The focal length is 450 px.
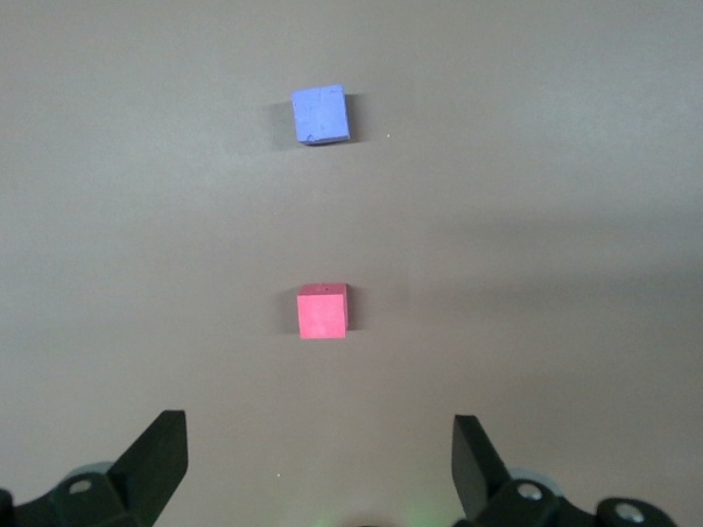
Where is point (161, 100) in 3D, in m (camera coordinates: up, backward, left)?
(0.215, -0.594, 0.251)

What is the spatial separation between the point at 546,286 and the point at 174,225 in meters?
0.521

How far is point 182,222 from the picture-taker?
2.046 ft

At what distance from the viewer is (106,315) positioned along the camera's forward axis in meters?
0.654

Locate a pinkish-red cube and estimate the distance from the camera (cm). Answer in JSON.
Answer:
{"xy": [322, 310], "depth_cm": 57.6}

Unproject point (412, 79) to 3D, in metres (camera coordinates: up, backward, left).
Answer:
(0.234, -0.578, -0.077)

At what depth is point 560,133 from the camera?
0.584 m

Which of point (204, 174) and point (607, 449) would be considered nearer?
point (204, 174)

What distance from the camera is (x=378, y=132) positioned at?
592 millimetres

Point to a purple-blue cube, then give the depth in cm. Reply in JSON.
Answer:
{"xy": [320, 114], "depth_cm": 53.3}

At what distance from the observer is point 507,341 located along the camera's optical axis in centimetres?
63.9

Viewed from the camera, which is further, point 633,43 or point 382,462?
point 382,462

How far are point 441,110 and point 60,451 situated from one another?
0.768 m

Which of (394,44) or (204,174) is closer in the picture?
(394,44)

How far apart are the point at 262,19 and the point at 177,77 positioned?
0.134 metres

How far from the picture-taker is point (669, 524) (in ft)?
0.304

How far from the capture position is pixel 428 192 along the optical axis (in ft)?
1.983

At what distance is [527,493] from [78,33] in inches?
28.06

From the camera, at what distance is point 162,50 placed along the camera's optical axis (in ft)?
1.911
